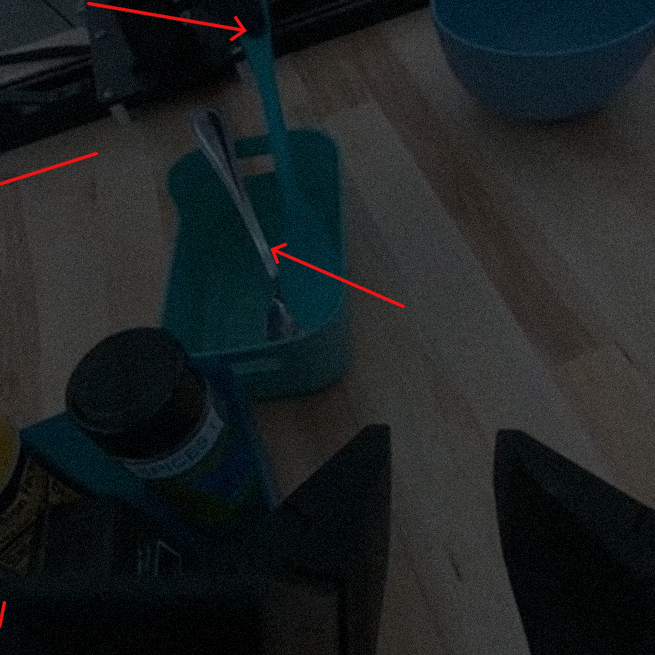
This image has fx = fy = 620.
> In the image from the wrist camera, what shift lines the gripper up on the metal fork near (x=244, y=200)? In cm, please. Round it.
left: 9 cm / up: 1 cm
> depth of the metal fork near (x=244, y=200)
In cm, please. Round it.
36 cm
